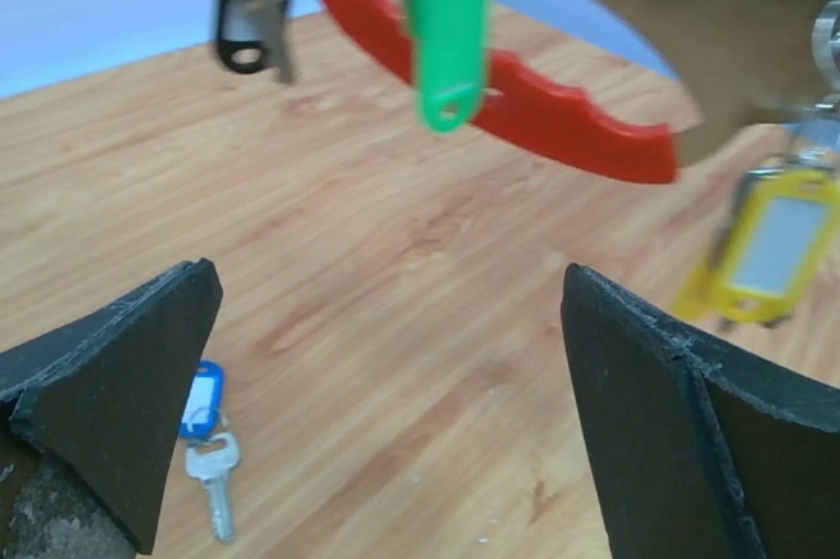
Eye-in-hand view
If y increases upward from the bottom of the image, is the y of the green-tagged key @ column 446, row 34 minus the y of the yellow-tagged key @ column 779, row 240 negative or positive?

positive

Were the wrist camera rolled upside down about its lens axis, would the green-tagged key @ column 446, row 34 show up to the right or left of the yellow-tagged key @ column 779, row 240?

right

Which side, right or left, should the arm veer to avoid clipping the yellow-tagged key @ column 779, row 240?

left

